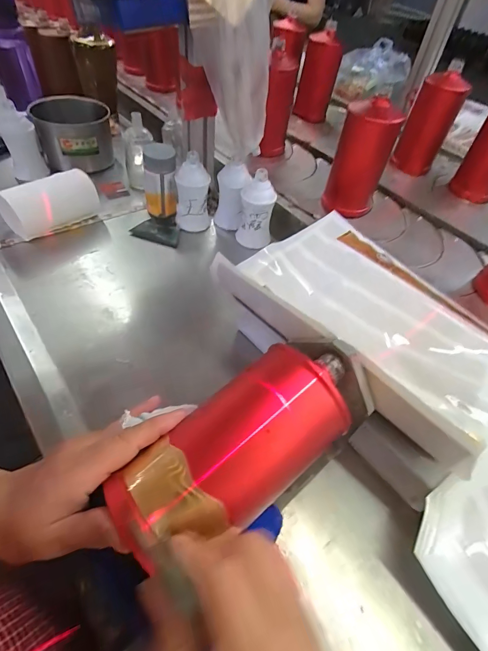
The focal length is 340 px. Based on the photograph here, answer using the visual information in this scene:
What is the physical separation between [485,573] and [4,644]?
350 mm

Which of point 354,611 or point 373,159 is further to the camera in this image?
point 373,159

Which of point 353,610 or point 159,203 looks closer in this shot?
point 353,610

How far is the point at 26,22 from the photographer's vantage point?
0.757 metres

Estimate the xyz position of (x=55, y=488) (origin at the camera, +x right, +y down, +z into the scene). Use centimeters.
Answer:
(-11.7, 10.1, 21.2)

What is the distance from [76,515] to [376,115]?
2.011ft

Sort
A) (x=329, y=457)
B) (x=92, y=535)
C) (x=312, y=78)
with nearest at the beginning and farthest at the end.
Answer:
(x=92, y=535)
(x=329, y=457)
(x=312, y=78)

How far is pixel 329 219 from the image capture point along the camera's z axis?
0.529 metres

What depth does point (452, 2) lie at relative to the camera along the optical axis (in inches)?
29.92

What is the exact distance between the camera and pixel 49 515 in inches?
8.31

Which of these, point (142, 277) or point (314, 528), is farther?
point (142, 277)

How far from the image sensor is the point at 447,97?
65.9 cm

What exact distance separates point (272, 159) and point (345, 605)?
29.17 inches

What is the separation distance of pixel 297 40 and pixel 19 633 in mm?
1214

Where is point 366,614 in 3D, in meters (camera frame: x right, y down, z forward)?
(0.099, 0.234, 0.276)

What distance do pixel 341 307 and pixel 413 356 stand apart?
100 millimetres

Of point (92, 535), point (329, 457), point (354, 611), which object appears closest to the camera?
point (92, 535)

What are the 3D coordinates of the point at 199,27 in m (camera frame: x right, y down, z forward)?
(-0.054, -0.366, 0.419)

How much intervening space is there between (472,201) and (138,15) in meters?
0.672

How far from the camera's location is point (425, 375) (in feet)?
1.226

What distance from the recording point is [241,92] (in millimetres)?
443

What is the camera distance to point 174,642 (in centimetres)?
15.1

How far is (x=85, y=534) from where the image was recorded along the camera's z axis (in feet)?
0.690
